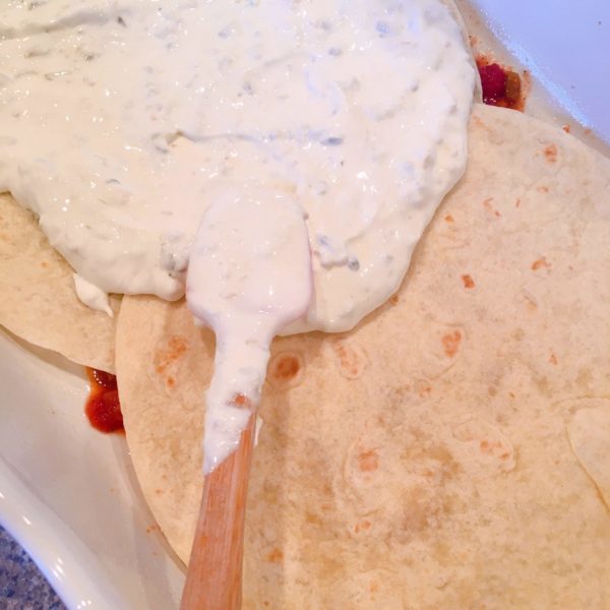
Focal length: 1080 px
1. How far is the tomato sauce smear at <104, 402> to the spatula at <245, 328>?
approx. 9.9 centimetres
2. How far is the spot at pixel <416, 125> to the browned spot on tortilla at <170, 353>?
approx. 15.7 centimetres
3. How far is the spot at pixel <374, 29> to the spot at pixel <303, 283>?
approx. 15.1 centimetres
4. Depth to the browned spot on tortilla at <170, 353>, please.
approx. 47.7 centimetres
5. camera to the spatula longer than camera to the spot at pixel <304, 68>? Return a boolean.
false
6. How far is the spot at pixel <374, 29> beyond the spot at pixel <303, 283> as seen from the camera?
approx. 7.5 centimetres
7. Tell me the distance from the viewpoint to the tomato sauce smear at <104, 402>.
approx. 50.3 centimetres
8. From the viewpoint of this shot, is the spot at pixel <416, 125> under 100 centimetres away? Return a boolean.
true
